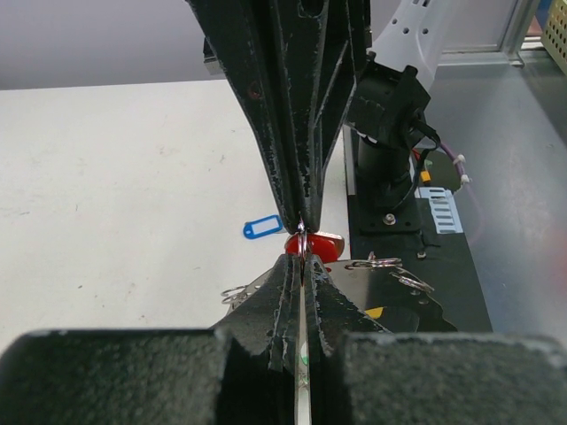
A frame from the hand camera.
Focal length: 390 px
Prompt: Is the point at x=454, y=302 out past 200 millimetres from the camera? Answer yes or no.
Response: Yes.

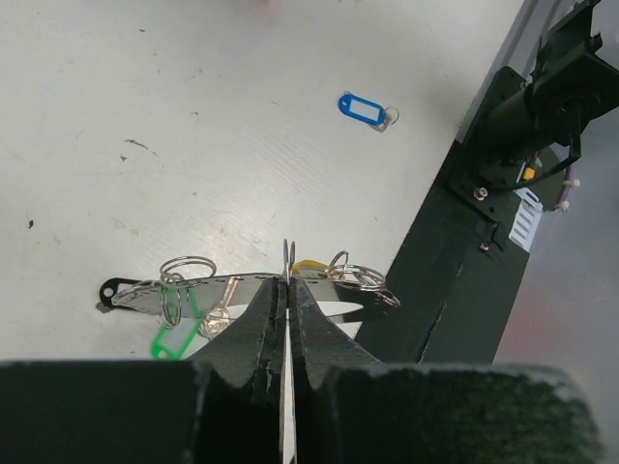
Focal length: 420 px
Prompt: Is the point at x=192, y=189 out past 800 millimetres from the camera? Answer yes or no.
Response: No.

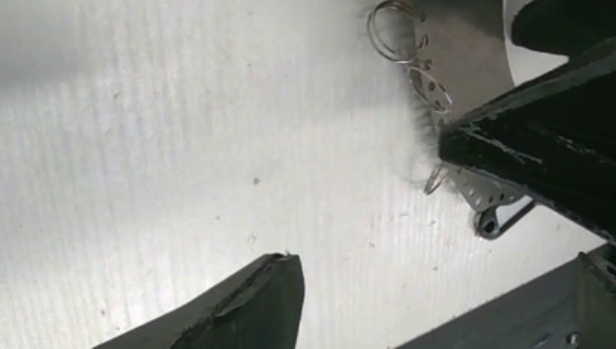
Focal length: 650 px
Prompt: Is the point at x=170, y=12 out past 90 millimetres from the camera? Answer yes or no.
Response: Yes.

